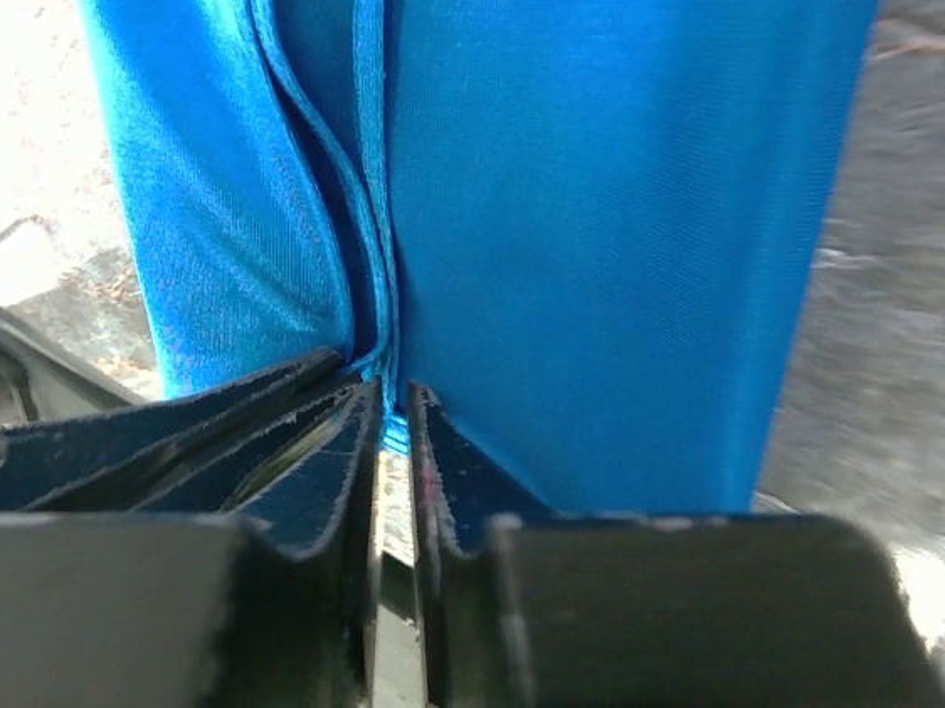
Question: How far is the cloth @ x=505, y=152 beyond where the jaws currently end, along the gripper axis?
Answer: about 14 mm

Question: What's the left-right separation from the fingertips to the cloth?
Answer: 20 mm to the right

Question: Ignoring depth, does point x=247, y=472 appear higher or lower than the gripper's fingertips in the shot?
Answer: lower

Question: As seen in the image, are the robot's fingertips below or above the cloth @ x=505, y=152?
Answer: below

